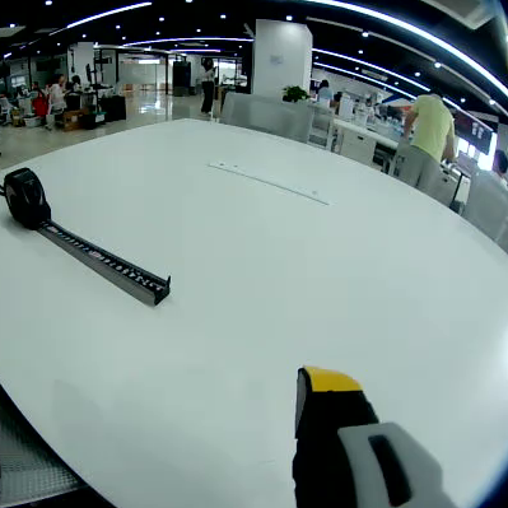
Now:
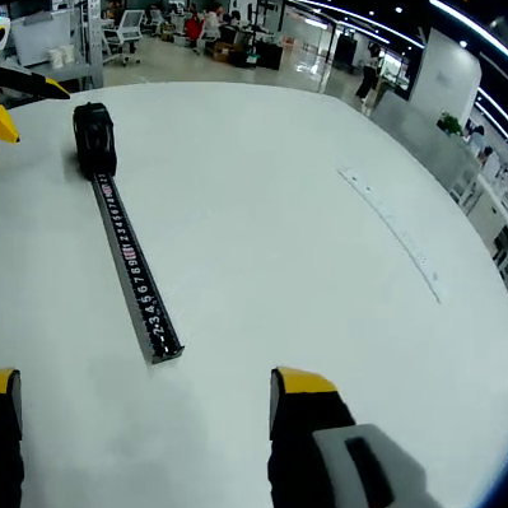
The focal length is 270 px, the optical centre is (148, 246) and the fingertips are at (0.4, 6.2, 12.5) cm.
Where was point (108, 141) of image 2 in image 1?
[41, 194]
